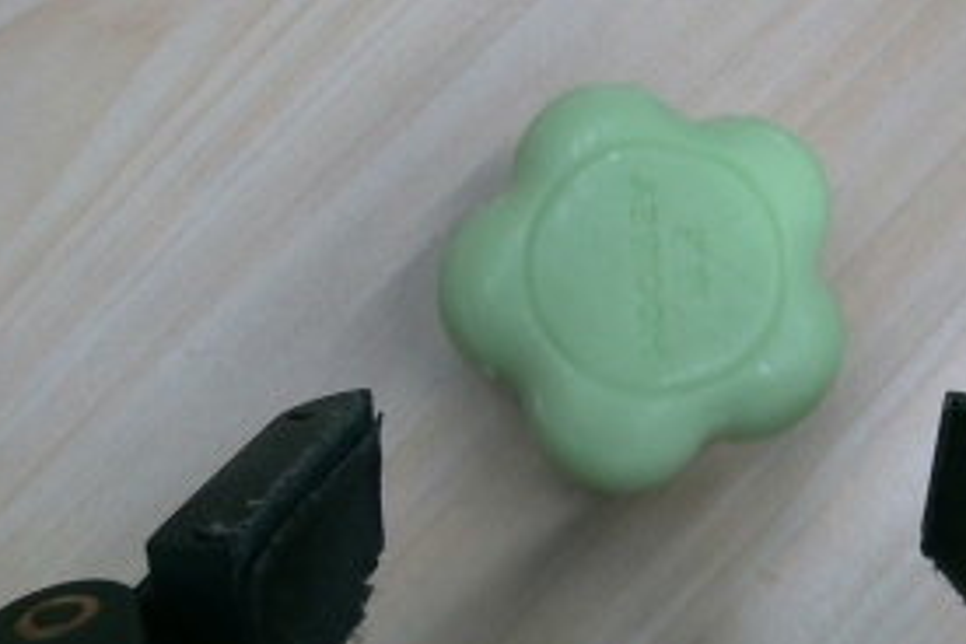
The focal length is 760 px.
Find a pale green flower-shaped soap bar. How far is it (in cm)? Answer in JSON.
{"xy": [635, 299], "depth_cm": 11.2}
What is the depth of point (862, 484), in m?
0.145
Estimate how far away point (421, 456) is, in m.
0.143
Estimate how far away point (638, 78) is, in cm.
15.2
